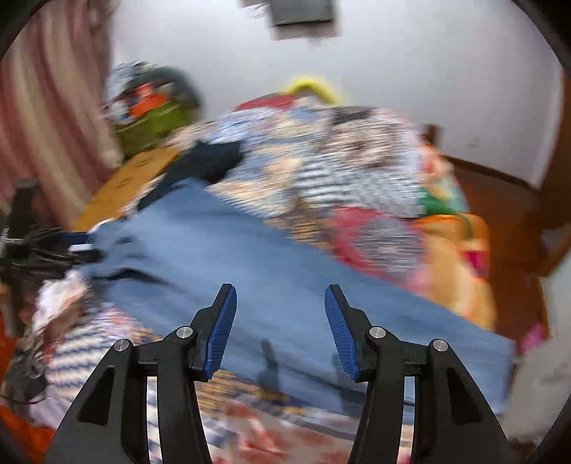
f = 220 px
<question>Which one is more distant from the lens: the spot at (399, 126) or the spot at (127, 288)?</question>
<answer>spot at (399, 126)</answer>
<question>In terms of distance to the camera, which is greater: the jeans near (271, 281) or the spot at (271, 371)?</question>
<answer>jeans near (271, 281)</answer>
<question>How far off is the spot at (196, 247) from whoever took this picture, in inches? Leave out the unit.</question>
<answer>10.7</answer>
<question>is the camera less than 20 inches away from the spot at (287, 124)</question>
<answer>No</answer>
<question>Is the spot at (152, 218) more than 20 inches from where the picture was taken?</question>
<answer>No</answer>
